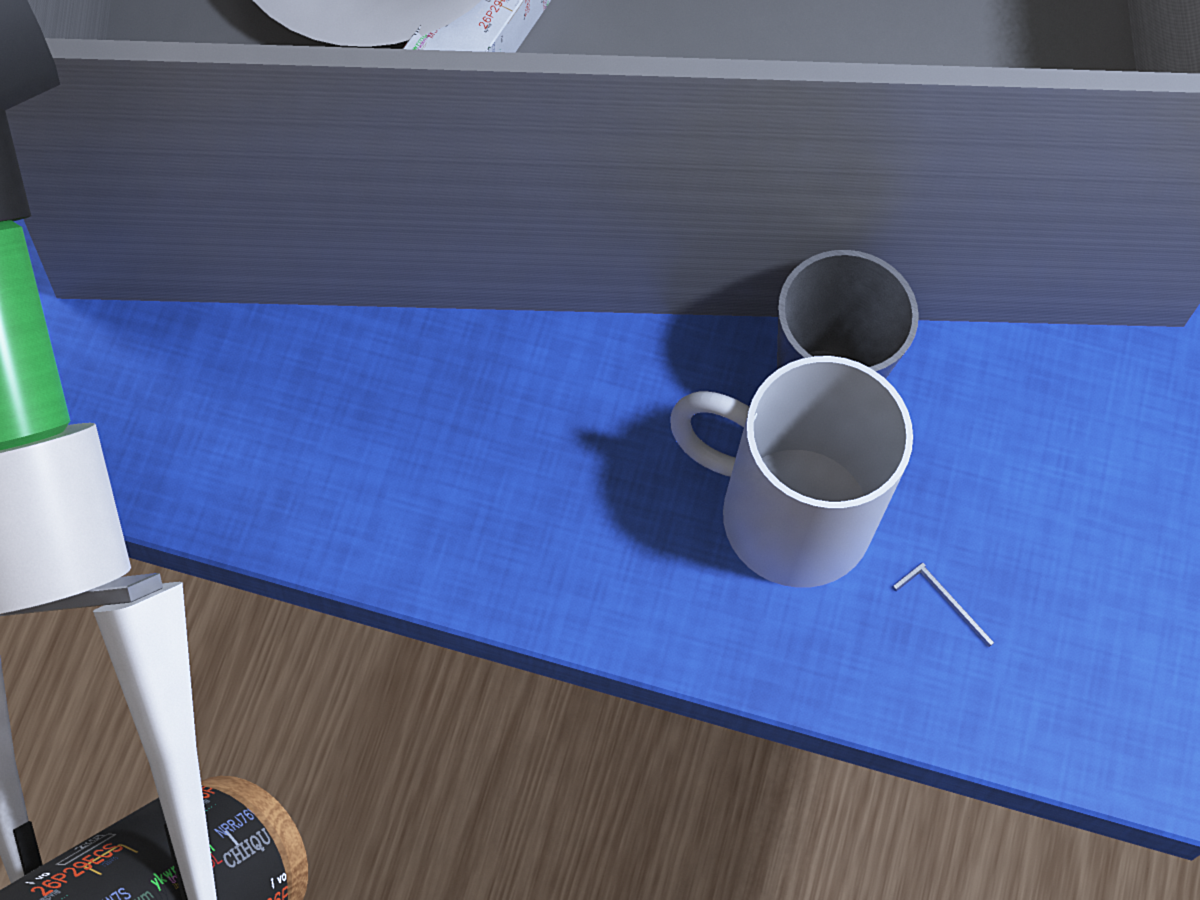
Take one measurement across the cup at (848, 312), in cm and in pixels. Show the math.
Physical size ≈ 6.8 cm
Edges: (779, 307), (917, 318)
Apparent size = √((917 − 779)² + (318 − 307)²) = 138 px
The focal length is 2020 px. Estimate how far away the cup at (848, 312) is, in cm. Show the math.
Distance from the camera = focal length × physical size ÷ apparent size = 2020 × 6.8 ÷ 138 = 99.5 cm
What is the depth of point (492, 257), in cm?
101.9
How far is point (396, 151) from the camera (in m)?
0.93
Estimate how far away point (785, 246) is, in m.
1.01
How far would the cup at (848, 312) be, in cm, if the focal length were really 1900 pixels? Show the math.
Distance from the camera = focal length × physical size ÷ apparent size = 1900 × 6.8 ÷ 138 = 93.6 cm
